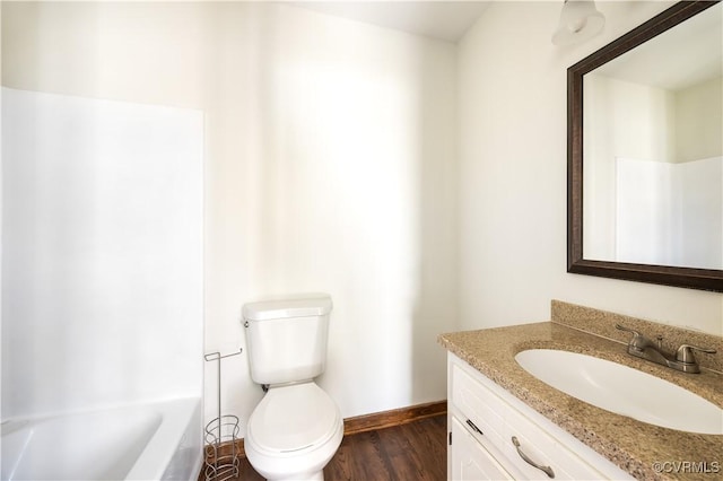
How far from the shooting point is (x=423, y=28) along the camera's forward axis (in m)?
1.69

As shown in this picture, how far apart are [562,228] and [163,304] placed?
6.16ft

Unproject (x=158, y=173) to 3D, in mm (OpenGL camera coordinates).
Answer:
(-1002, 332, -1345)

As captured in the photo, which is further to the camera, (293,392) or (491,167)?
(491,167)

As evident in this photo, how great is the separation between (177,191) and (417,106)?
1.47 metres

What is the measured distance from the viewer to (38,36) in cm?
123

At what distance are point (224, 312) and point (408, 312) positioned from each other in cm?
107

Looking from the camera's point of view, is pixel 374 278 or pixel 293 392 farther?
pixel 374 278

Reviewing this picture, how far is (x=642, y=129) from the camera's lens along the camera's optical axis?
89 cm

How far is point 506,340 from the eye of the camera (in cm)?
92

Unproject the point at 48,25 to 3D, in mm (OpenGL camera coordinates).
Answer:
(-1421, 975, -1233)

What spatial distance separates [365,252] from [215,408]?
1163mm

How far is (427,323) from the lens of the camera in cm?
178

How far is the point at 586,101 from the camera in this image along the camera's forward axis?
1044 millimetres

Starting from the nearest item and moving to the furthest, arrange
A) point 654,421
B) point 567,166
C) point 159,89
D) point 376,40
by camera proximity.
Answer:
point 654,421
point 567,166
point 159,89
point 376,40

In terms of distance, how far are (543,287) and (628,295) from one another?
1.07ft

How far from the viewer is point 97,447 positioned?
118cm

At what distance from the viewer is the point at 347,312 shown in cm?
163

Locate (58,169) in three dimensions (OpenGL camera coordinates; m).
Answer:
(-1.36, 0.32, -1.22)

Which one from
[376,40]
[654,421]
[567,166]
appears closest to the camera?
[654,421]

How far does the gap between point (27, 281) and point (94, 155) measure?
0.62m

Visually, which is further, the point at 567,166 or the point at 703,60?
the point at 567,166

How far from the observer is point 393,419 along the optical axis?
5.61ft
